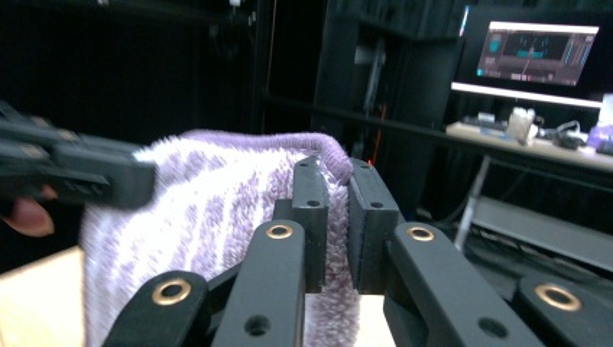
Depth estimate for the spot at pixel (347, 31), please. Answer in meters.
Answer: 1.492
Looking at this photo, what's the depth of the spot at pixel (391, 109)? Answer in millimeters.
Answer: 2016
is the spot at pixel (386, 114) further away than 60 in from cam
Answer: yes
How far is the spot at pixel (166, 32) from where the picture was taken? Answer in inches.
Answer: 46.6
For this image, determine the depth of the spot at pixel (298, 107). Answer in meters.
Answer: 1.410
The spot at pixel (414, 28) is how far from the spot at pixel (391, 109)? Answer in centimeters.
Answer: 51.5
